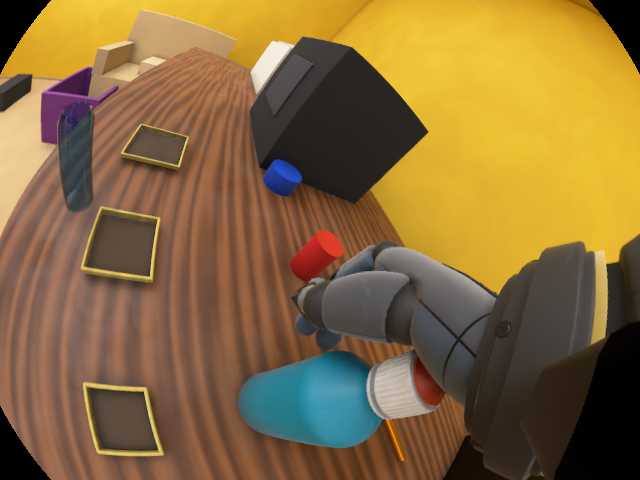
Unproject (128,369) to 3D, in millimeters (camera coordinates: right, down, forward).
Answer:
(-123, 83, 83)

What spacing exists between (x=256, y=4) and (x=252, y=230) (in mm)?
2300

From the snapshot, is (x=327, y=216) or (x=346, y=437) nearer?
(x=346, y=437)

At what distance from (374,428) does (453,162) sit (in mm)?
918

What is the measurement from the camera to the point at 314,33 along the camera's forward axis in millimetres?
1457

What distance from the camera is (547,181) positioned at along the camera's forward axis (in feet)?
1.404

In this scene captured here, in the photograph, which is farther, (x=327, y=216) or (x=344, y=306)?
(x=327, y=216)

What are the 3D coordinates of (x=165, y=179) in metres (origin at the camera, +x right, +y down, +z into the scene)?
(-0.171, -0.067, 0.191)

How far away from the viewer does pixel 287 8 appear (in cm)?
116.3

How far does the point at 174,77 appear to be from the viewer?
0.340 m

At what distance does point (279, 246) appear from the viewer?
24.9 centimetres

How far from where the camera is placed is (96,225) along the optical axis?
0.107m

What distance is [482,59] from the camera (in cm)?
56.9

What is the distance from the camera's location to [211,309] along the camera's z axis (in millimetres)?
153

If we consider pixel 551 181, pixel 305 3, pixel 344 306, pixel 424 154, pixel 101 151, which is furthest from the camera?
pixel 305 3

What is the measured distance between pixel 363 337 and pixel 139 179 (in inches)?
9.72

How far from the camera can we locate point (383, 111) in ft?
0.981

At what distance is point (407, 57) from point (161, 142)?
55.08 inches

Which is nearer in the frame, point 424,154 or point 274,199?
point 274,199

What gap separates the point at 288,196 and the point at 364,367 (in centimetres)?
28.2

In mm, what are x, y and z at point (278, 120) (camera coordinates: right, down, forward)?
(-66, -190, 305)

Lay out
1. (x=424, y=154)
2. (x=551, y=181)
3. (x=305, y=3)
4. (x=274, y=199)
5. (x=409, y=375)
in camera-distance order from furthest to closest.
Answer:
1. (x=305, y=3)
2. (x=424, y=154)
3. (x=551, y=181)
4. (x=274, y=199)
5. (x=409, y=375)

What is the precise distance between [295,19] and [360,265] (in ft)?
7.913
